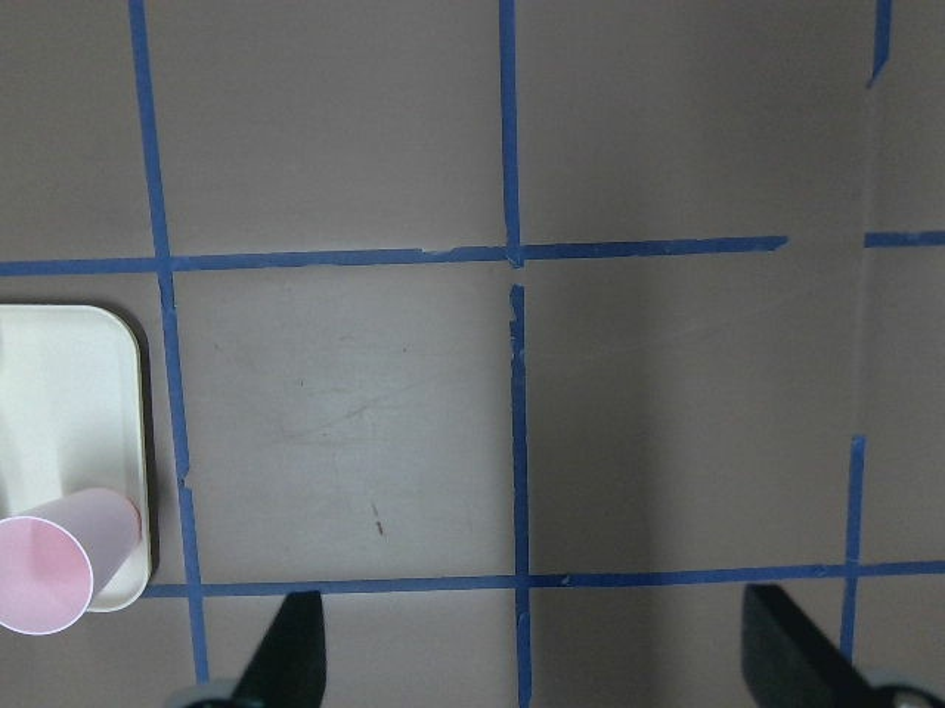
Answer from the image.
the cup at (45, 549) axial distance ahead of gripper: 29.1 cm
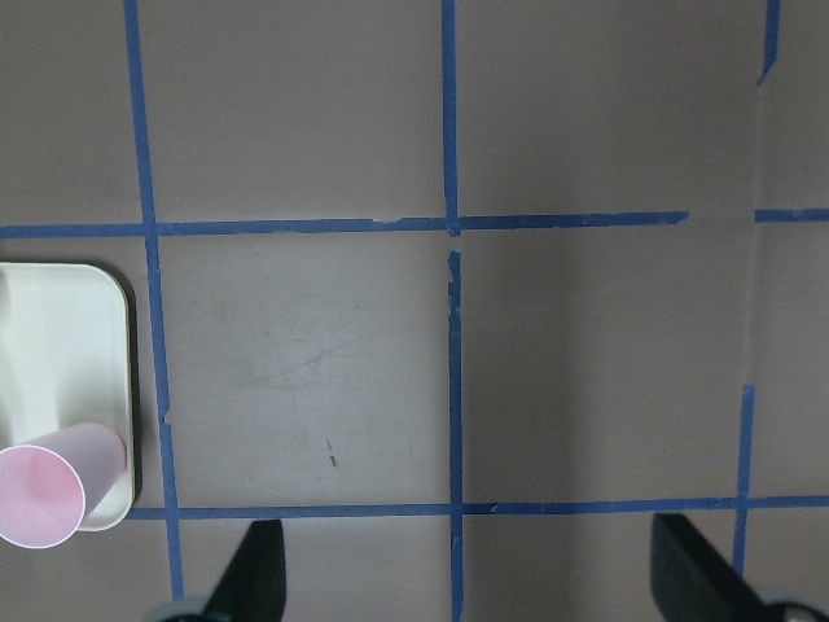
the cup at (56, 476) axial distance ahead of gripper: 30.6 cm
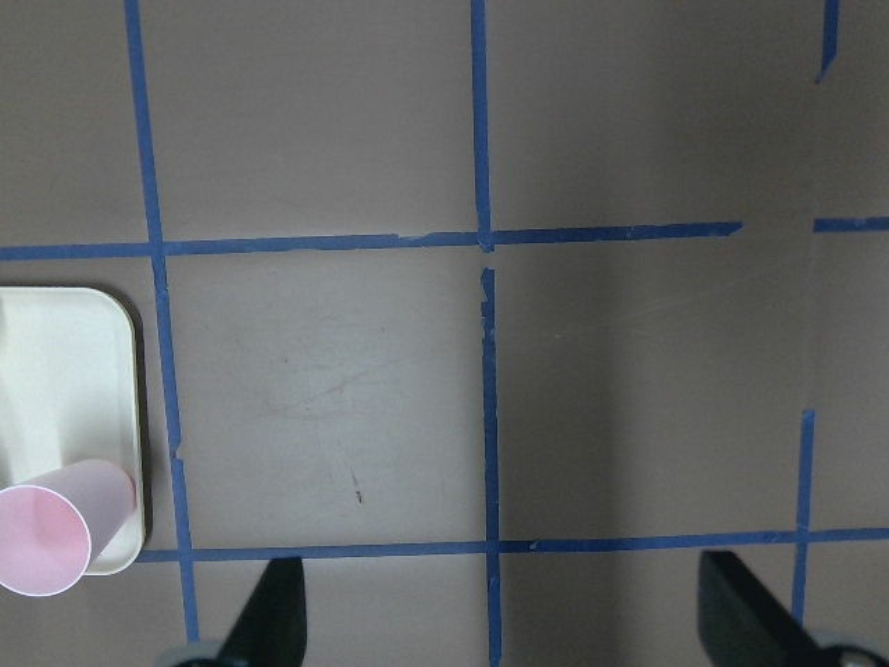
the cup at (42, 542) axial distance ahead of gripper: 28.6 cm
